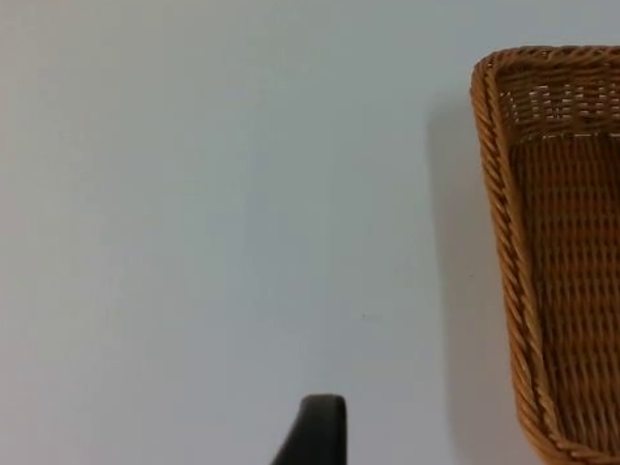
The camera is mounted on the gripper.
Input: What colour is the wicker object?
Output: Brown
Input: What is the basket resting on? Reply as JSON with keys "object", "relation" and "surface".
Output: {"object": "basket", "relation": "on", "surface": "white surface"}
Input: Is it the spot at pixel [107, 243] or the spot at pixel [242, 443] that's farther from the camera?
Output: Of the pair the spot at pixel [107, 243] and the spot at pixel [242, 443], the one farther out is the spot at pixel [107, 243].
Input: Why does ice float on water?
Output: Ice floats because it is less dense than liquid water.
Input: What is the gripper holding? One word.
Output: Nothing
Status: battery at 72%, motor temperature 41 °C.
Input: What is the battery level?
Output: 72%
Input: Camera distance of the basket near [618, 267]? Roughly is fine.
Output: The distance from the camera to the basket near [618, 267] comes out to 47 centimetres.
